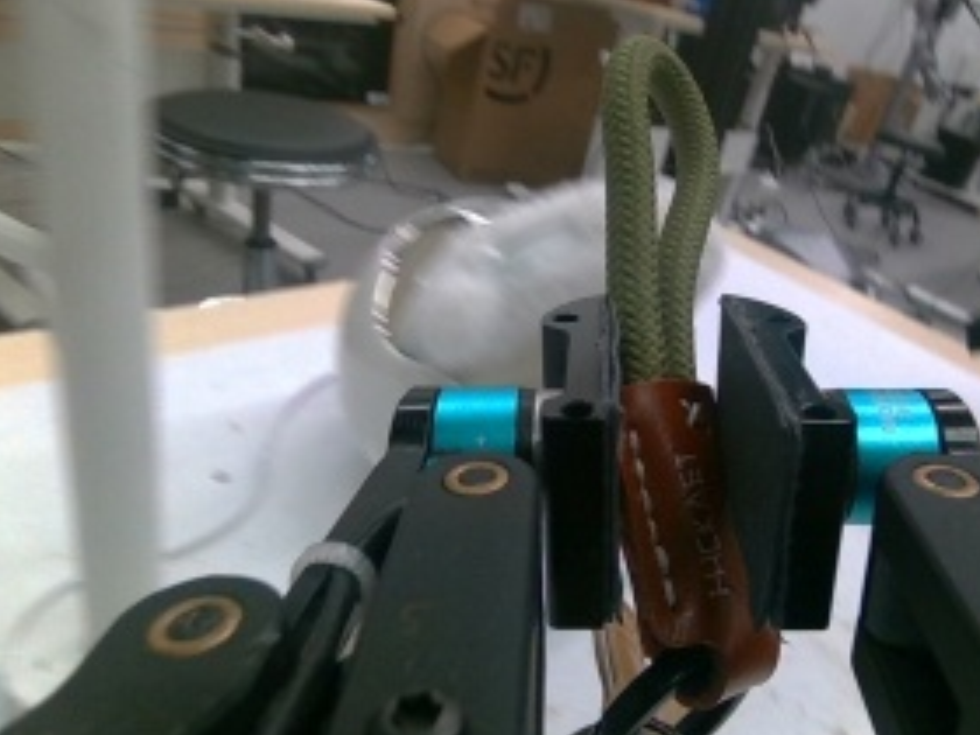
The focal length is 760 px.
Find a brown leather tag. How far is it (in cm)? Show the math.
Position in the image: (684, 558)
Edge pixels: (642, 386), (725, 693)
Span in pixels = √((725 - 642)² + (693 - 386)²) = 318 px
Real span ≈ 4.0 cm
Distance = focal length · real span / span in pixels = 760 · 4.0 / 318 = 9.6 cm
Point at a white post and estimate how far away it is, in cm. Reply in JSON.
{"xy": [85, 50], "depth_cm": 14.1}
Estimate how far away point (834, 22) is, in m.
3.694
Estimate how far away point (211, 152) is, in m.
1.000
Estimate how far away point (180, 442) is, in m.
0.313
